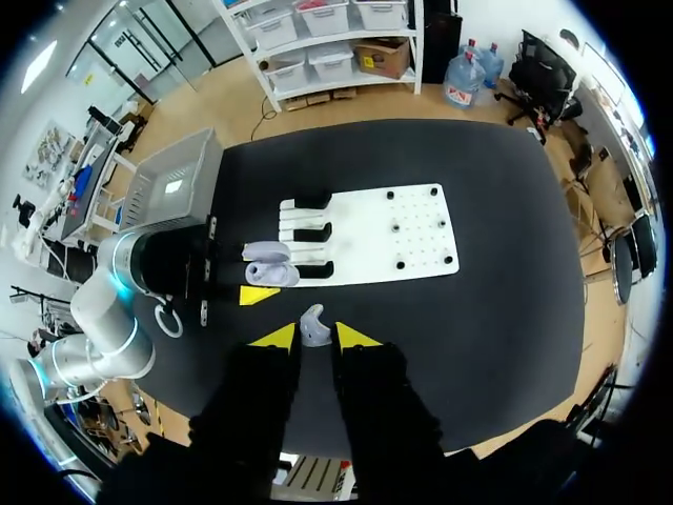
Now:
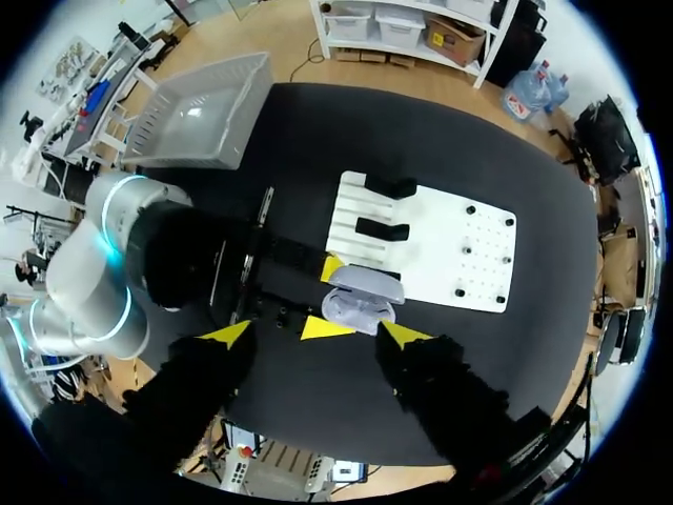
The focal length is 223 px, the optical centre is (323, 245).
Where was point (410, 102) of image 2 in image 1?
[326, 130]
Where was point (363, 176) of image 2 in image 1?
[293, 200]
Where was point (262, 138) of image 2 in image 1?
[221, 194]
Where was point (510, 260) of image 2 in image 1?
[446, 223]
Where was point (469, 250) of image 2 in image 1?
[398, 227]
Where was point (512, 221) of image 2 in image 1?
[437, 190]
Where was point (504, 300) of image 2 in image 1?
[452, 259]
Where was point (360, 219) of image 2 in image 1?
[295, 231]
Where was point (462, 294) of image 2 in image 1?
[402, 265]
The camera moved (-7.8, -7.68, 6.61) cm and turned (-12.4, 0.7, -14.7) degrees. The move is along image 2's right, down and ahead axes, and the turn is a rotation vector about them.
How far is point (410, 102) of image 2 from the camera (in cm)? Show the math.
Match in image 1: (326, 130)
Lens distortion: too large to triangulate
Estimated depth ≈ 31.2 cm
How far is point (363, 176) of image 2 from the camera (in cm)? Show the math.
Match in image 1: (293, 200)
Lens distortion: small
Without the rotation = (293, 200) rotated by (12.4, -0.7, 14.7) degrees = (308, 140)
Parallax in x = 308 − 363 = -55 px
Pixels from centre = 308 − 323 = -15 px
Depth = (focal length × move right − pixels from centre × move ahead) ÷ parallax = (223 × (-7.8) − (-15) × 6.61) ÷ (-55) = (-1739.4 − (-99.15)) ÷ (-55) = -1640.25 ÷ (-55) = 29.8 cm
